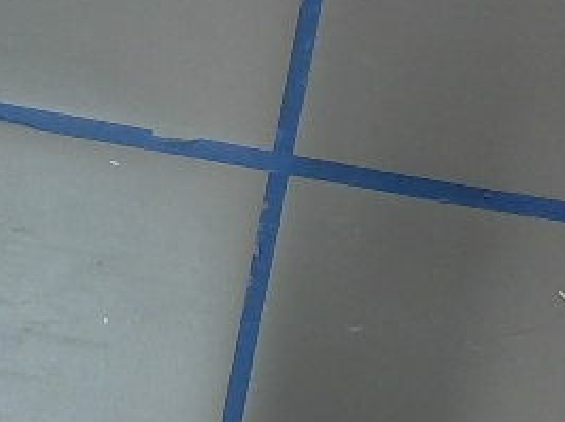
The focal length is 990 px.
> I want to know how far pixel (139, 300) is from the camera. Use cm. Round it. Digits only.
49
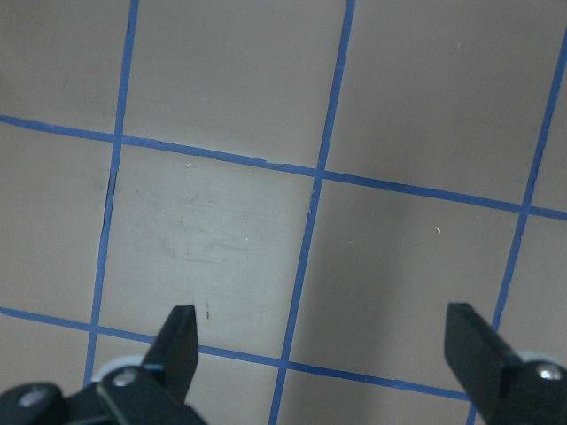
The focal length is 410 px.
> I want to know how far pixel (280, 290) is from the camera. Use cm. Round it. Digits only.
50
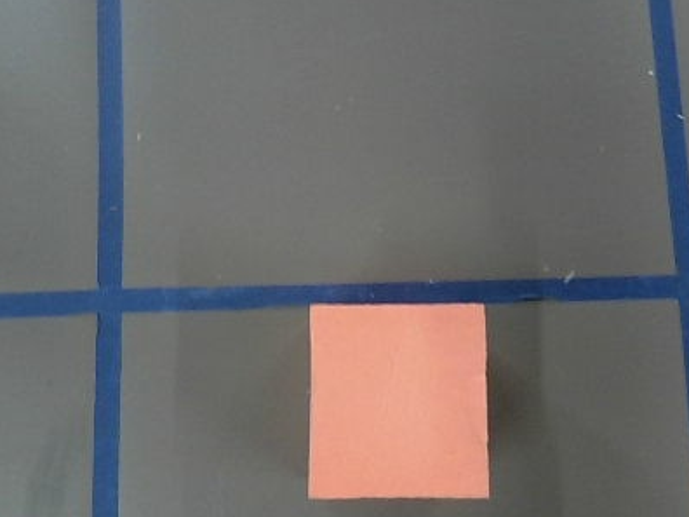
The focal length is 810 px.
> I want to know how far pixel (528, 434) is from the camera. Use cm. Round it. Digits only.
32
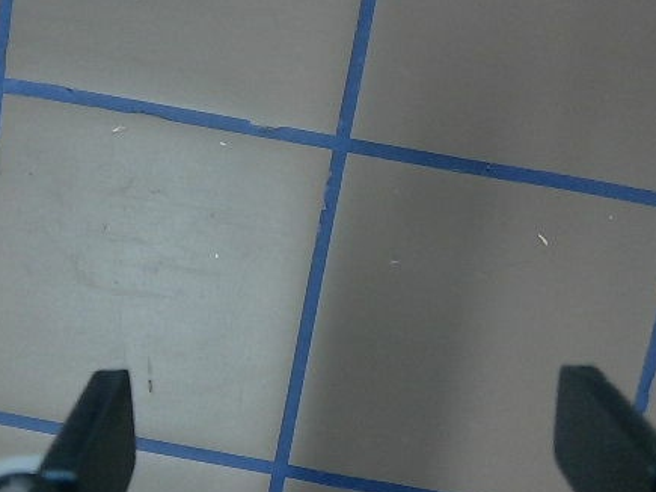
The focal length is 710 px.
> I want to know how far pixel (492, 308) is from the camera. Use cm. Round it. Digits only.
50
